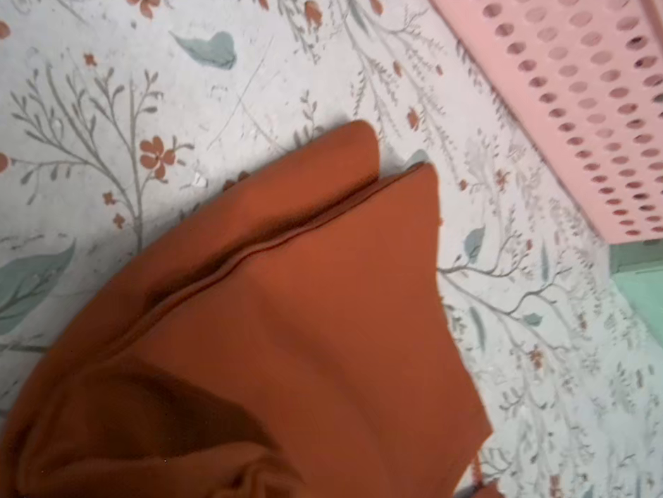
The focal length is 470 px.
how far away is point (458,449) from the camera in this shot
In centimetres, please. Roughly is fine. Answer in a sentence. Relative to the camera, point (458,449) sits at a depth of 24 cm.
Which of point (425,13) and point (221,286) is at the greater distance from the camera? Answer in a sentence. Of point (425,13) and point (221,286), the one with the larger depth is point (425,13).
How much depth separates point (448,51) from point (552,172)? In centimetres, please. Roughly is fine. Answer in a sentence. The depth gap between point (448,51) and the farther point (552,172) is 10 cm.
